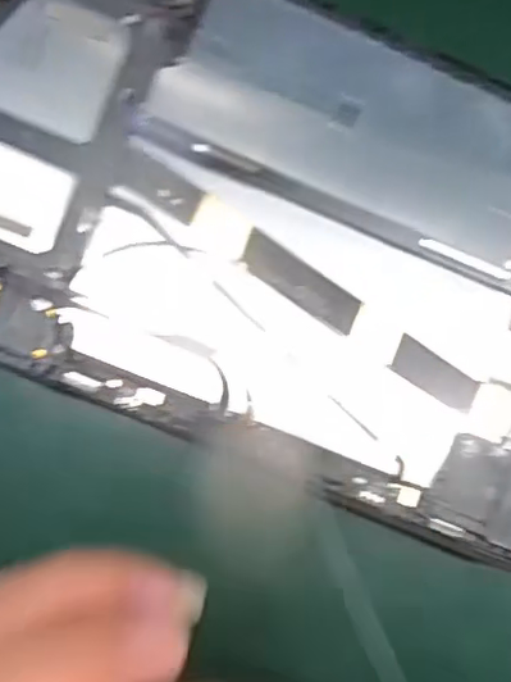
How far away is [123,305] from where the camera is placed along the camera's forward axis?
0.838 feet

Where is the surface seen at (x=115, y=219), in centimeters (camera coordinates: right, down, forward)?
(-4.7, -3.8, 25.9)

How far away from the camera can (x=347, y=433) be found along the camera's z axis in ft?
0.828

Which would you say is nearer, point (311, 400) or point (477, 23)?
point (311, 400)

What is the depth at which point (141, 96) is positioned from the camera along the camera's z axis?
0.265 m

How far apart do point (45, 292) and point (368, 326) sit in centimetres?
10.9

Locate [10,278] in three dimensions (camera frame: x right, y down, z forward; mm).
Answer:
(-81, -18, 253)

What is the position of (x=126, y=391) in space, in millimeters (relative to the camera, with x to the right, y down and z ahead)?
(-44, 19, 250)

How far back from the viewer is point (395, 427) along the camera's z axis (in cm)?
25.4

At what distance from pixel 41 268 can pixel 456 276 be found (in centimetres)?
14.0

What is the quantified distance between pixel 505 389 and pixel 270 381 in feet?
0.267

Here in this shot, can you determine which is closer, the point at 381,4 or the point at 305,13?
the point at 305,13

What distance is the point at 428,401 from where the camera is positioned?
25.5 centimetres

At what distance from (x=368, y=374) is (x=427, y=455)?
3.5 cm

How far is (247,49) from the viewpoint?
0.267 meters

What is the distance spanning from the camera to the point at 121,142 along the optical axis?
0.859 feet

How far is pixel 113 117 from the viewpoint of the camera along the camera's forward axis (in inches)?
10.36

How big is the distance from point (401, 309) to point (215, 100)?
92 mm

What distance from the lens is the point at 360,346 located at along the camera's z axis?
0.257 meters
